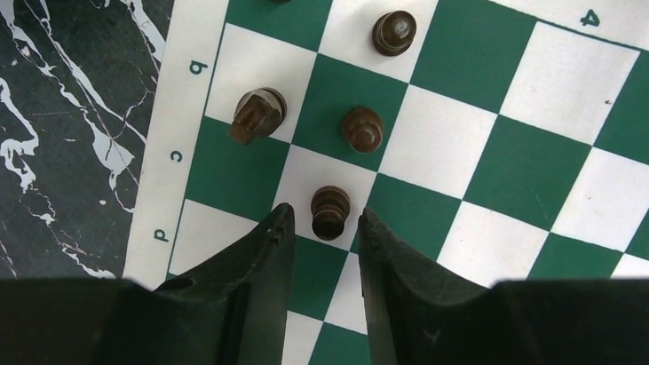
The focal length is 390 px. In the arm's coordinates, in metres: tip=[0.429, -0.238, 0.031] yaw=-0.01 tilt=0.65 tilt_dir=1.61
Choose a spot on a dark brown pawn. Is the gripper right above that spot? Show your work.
Dark brown pawn: pixel (330, 200)
Spot straight below the gripper: (324, 213)
Offset right in the picture ≈ 0.002 m
Offset up in the picture ≈ 0.005 m
Picture right, in the arm's axes = (cos(yaw), sin(yaw)) = (cos(-0.01), sin(-0.01)) = (1.000, -0.010)
Picture up, in the arm's axes = (-sin(yaw), cos(yaw)) = (0.010, 1.000)
Move = offset right · picture right + offset up · picture up = 0.002 · (1.000, -0.010) + 0.005 · (0.010, 1.000) = (0.002, 0.005) m
Goal = tip + move = (0.429, -0.238) + (0.002, 0.005) = (0.431, -0.233) m
Length of the move = √(0.002² + 0.005²) = 0.005 m
Lined up (within 0.02 m)? 0.005 < 0.02, so yes
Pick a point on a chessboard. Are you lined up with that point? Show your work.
Chessboard: pixel (537, 173)
Spot straight below the gripper: (324, 213)
Offset right in the picture ≈ 0.085 m
Offset up in the picture ≈ 0.014 m
Picture right, in the arm's axes = (cos(yaw), sin(yaw)) = (cos(-0.01), sin(-0.01)) = (1.000, -0.010)
Picture up, in the arm's axes = (-sin(yaw), cos(yaw)) = (0.010, 1.000)
Move = offset right · picture right + offset up · picture up = 0.085 · (1.000, -0.010) + 0.014 · (0.010, 1.000) = (0.085, 0.013) m
Goal = tip + move = (0.429, -0.238) + (0.085, 0.013) = (0.514, -0.225) m
Length of the move = √(0.085² + 0.013²) = 0.086 m
Lined up (within 0.02 m)? 0.086 ≥ 0.02, so no
